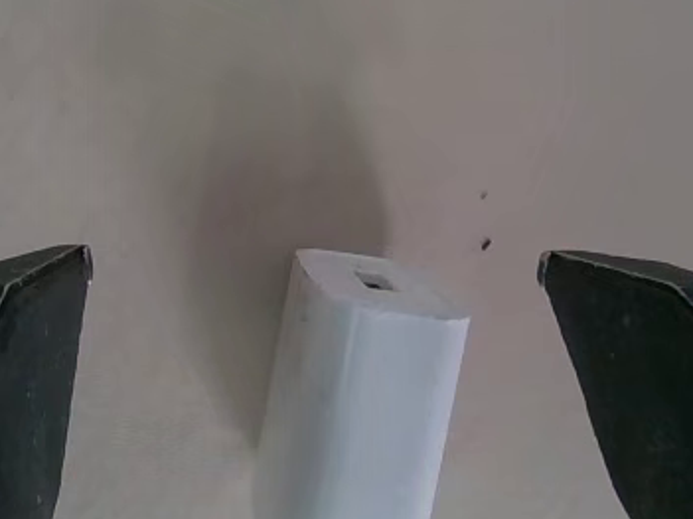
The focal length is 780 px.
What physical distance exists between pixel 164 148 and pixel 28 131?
24 millimetres

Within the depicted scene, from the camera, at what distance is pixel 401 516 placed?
122mm

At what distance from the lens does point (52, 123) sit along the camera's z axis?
12.8cm

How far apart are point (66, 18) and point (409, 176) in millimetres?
68

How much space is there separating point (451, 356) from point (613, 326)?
0.031 meters

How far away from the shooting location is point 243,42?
136mm

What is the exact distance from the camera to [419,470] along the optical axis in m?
0.121

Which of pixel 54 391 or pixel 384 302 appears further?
pixel 384 302

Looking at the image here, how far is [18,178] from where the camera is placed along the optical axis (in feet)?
0.421

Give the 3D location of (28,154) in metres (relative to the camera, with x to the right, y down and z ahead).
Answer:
(-0.055, -0.018, 0.128)

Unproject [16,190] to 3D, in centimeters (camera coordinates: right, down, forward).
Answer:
(-5.7, -1.2, 12.9)

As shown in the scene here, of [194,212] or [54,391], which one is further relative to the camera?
[194,212]

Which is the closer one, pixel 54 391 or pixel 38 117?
pixel 54 391

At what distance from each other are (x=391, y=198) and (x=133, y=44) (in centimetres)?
5.5

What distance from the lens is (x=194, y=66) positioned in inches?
5.27

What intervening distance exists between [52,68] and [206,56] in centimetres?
2.7

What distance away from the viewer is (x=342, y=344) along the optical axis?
11.5 centimetres

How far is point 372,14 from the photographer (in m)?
0.141

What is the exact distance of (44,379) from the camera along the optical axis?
0.270ft

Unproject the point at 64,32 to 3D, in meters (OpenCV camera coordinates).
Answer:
(-0.048, -0.039, 0.127)
